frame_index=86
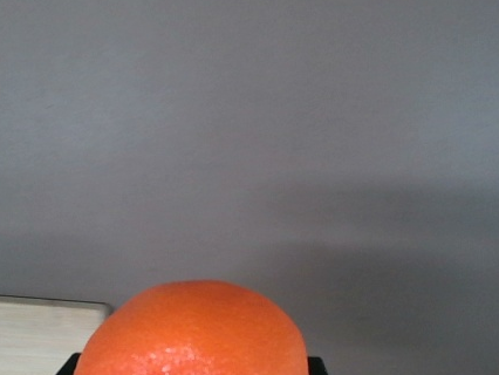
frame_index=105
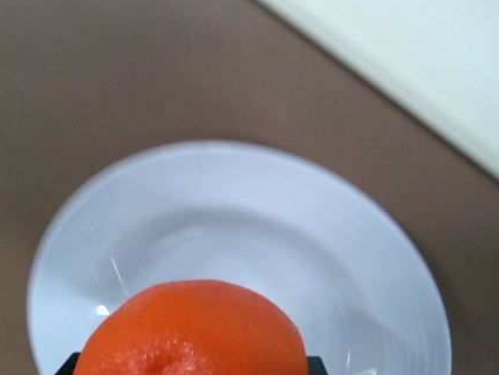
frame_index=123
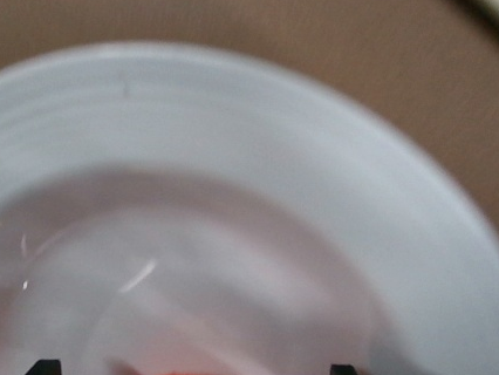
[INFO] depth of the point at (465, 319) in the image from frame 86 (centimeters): 35
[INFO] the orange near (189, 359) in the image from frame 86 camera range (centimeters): 11
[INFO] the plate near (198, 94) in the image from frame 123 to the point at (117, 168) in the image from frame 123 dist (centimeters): 3
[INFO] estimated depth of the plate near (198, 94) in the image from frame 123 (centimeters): 12
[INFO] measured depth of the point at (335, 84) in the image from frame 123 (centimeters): 14
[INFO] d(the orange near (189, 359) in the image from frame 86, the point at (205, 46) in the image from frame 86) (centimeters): 27
